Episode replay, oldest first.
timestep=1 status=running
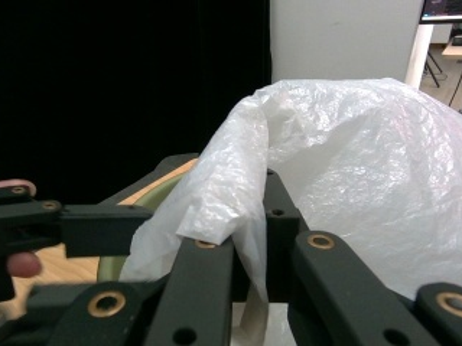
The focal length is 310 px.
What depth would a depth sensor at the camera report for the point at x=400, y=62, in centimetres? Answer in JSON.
{"value_cm": 156.6}

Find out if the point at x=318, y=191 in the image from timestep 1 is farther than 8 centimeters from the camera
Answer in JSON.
{"value": true}

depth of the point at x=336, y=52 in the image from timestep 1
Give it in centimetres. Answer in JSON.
{"value_cm": 166.7}

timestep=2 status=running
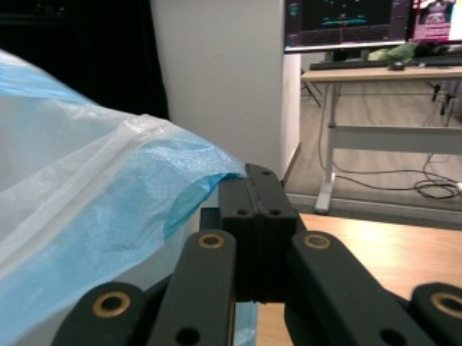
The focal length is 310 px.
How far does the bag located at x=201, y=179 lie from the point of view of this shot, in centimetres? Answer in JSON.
{"value_cm": 11.1}

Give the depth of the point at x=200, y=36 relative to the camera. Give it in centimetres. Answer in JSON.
{"value_cm": 173.0}

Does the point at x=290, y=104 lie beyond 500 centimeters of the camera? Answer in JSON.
{"value": false}

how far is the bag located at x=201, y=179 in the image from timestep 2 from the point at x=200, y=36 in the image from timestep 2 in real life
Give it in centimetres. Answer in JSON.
{"value_cm": 179.6}

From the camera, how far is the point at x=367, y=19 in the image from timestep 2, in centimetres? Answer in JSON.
{"value_cm": 158.7}

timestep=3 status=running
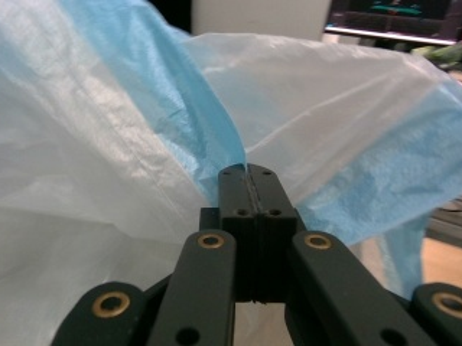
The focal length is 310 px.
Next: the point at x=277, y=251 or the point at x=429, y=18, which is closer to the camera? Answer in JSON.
{"value": "point at x=277, y=251"}

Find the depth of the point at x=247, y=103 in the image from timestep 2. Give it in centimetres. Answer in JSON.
{"value_cm": 183.2}

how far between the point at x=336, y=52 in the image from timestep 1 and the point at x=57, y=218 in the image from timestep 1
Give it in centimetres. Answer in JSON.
{"value_cm": 177.7}

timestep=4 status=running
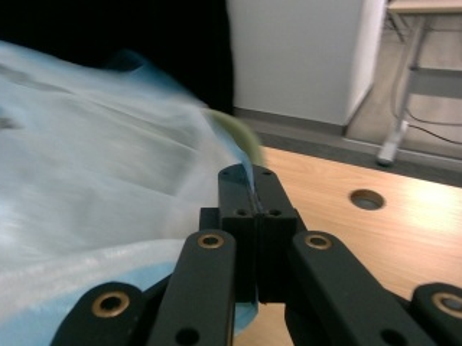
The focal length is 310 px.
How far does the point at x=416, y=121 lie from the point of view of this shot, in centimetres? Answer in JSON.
{"value_cm": 196.2}

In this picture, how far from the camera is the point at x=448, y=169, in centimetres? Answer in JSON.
{"value_cm": 155.9}

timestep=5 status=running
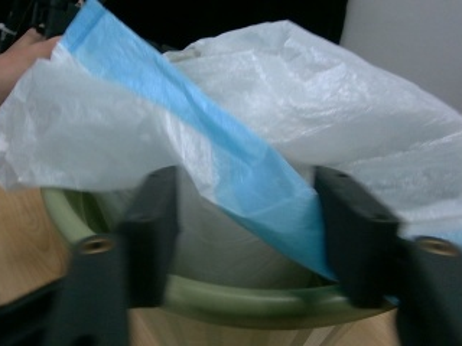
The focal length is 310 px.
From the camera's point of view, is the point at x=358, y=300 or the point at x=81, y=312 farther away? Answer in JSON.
{"value": "point at x=358, y=300"}

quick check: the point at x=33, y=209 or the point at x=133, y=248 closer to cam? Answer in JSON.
{"value": "point at x=133, y=248"}

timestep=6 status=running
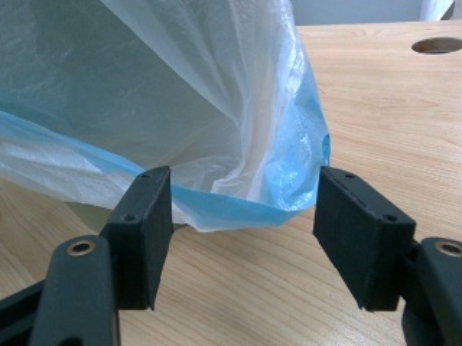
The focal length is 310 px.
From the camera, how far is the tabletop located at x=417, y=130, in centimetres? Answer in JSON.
{"value_cm": 24.5}

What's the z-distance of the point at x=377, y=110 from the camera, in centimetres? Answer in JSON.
{"value_cm": 27.8}

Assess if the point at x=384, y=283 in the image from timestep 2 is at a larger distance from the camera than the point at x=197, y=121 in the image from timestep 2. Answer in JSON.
{"value": false}

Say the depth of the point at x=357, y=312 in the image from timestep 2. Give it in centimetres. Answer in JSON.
{"value_cm": 5.1}

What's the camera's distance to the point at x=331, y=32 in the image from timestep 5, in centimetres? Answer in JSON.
{"value_cm": 163.7}

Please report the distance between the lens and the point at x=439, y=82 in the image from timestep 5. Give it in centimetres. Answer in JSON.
{"value_cm": 157.7}

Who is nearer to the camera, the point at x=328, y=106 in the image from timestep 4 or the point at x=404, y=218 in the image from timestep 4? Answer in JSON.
{"value": "point at x=404, y=218 in the image from timestep 4"}

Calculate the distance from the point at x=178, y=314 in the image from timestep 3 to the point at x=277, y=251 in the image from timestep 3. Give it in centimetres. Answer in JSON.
{"value_cm": 3.6}

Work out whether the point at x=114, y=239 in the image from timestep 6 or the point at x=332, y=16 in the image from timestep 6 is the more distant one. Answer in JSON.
{"value": "point at x=332, y=16 in the image from timestep 6"}

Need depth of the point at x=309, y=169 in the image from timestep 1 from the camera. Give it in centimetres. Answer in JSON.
{"value_cm": 16.3}

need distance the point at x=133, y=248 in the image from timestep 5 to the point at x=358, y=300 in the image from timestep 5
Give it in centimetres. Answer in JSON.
{"value_cm": 5.5}

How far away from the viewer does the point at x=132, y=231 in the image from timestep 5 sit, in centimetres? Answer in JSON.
{"value_cm": 7.1}

